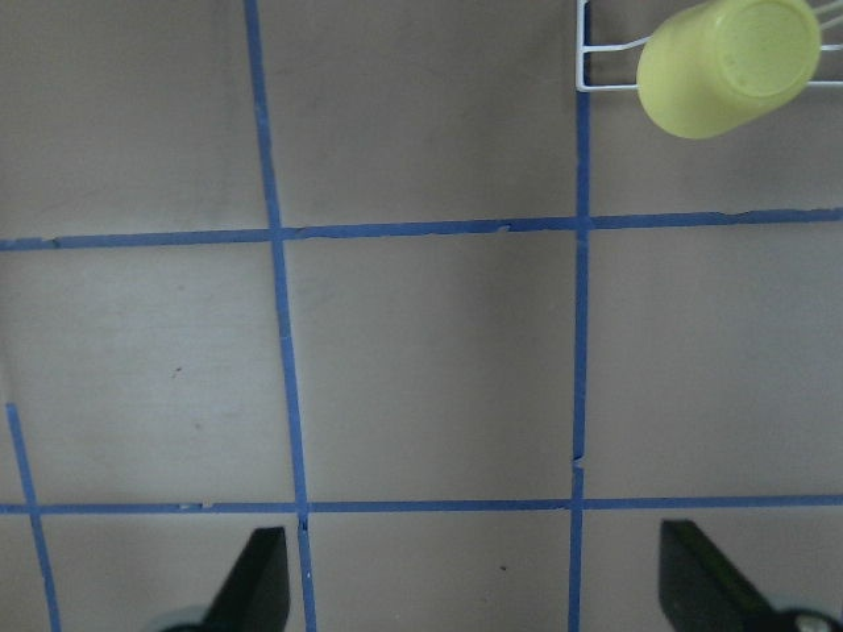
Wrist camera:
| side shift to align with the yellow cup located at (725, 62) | 0.132 m right. |
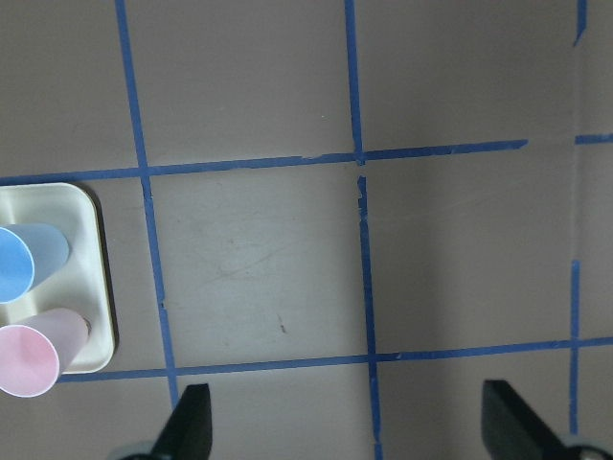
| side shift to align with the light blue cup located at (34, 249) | 0.281 m left. |
